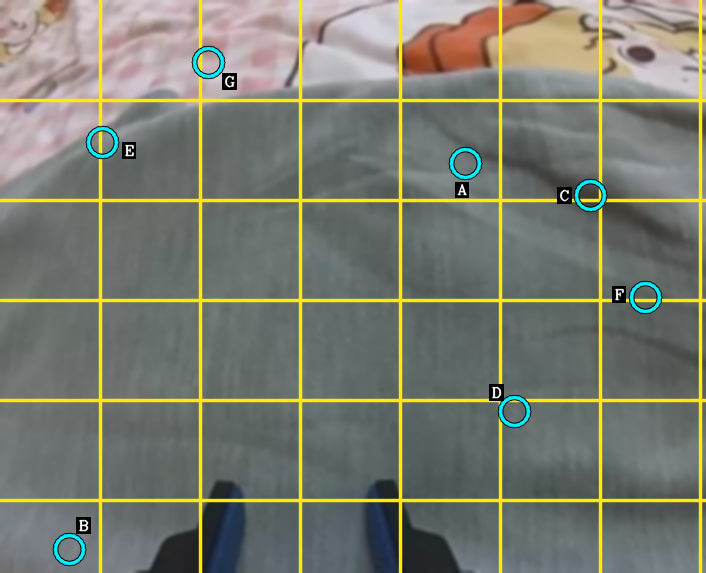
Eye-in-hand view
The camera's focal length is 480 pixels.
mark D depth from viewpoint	0.109 m.
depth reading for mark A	0.134 m.
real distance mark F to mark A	0.062 m.
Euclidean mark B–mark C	0.190 m.
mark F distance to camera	0.109 m.
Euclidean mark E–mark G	0.113 m.
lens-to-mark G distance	0.261 m.
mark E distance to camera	0.179 m.
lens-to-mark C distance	0.122 m.
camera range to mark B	0.114 m.
